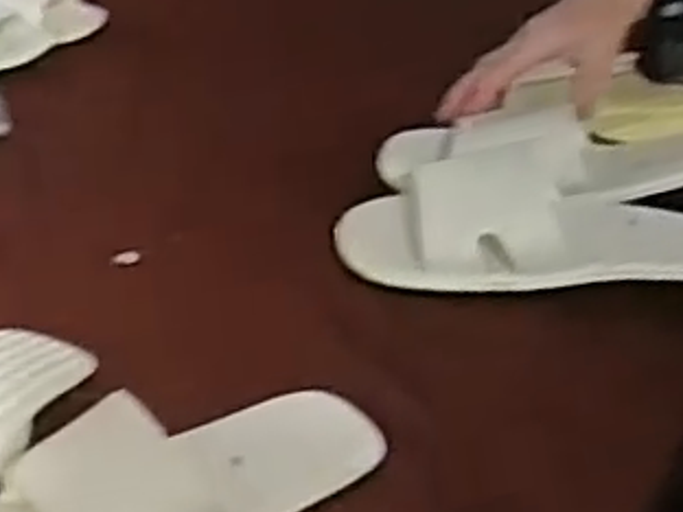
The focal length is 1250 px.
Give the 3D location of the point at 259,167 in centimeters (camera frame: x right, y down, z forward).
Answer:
(-6.3, -6.8, 96.0)

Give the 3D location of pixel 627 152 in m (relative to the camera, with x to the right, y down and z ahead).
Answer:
(0.221, -0.080, 1.000)

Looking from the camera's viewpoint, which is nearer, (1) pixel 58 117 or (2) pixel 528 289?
(2) pixel 528 289

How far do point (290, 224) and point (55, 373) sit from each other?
0.777ft

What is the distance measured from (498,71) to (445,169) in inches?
6.38

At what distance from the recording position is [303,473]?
64.6 cm

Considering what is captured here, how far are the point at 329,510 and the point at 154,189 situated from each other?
0.36 meters

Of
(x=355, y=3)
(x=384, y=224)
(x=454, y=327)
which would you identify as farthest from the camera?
(x=355, y=3)

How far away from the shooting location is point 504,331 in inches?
31.24

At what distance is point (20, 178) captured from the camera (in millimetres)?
913

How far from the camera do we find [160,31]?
4.008ft

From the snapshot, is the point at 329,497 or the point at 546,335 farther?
the point at 546,335

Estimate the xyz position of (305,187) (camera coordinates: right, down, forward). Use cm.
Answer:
(-2.7, -5.1, 93.6)

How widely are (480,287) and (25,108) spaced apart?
0.43 metres

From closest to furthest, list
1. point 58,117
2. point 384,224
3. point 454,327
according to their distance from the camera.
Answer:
point 454,327
point 384,224
point 58,117

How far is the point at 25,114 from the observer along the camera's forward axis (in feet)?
3.30

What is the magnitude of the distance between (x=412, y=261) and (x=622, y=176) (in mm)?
277

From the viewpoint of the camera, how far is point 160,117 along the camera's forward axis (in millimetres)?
1024

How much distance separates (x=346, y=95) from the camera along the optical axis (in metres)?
1.09

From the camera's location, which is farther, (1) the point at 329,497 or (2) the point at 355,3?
(2) the point at 355,3

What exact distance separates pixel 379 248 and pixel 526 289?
102 millimetres

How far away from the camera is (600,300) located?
822mm

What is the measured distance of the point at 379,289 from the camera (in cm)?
82.2
